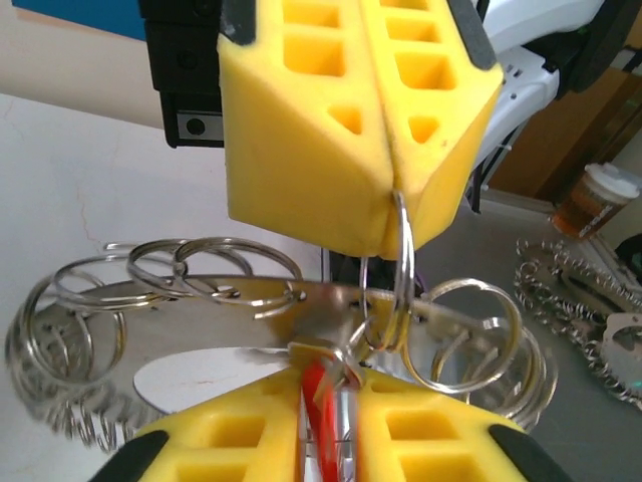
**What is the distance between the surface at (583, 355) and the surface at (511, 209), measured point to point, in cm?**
The surface at (583, 355) and the surface at (511, 209) sit about 32.7 cm from each other.

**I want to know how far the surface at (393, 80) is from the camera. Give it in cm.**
The surface at (393, 80) is at a depth of 6.3 cm.

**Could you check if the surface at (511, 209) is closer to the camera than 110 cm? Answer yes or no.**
yes

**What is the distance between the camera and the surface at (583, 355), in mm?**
The surface at (583, 355) appears at a camera distance of 535 mm.

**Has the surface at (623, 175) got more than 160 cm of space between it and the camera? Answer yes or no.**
no

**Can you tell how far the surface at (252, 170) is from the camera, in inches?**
The z-distance from the camera to the surface at (252, 170) is 2.6 in.

